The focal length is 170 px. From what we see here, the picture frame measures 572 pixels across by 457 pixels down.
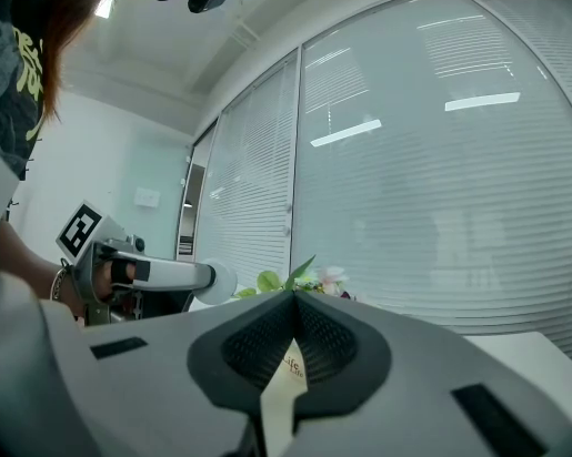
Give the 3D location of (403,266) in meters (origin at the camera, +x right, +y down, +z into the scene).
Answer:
(0.314, 0.110, 0.389)

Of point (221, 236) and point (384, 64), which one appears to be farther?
point (221, 236)

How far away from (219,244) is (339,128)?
96.5 centimetres

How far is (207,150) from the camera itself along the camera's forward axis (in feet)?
7.085

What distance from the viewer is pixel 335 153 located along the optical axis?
22.25 inches

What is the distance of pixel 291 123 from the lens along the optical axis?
746mm

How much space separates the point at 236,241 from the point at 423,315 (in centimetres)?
89.1

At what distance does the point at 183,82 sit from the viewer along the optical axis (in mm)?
1925

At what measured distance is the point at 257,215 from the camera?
831 millimetres

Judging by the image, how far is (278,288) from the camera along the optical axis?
0.919 ft

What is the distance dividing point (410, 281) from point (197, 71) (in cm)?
335.6

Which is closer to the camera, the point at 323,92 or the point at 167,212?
the point at 323,92

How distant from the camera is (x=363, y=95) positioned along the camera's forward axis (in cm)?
49.5

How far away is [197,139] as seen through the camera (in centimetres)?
201.3

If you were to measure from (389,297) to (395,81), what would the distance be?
74.5 cm

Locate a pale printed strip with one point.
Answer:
(287,372)

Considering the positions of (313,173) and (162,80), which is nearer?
(313,173)

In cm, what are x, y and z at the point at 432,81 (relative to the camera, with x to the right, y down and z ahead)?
(49.0, -48.5, 31.2)
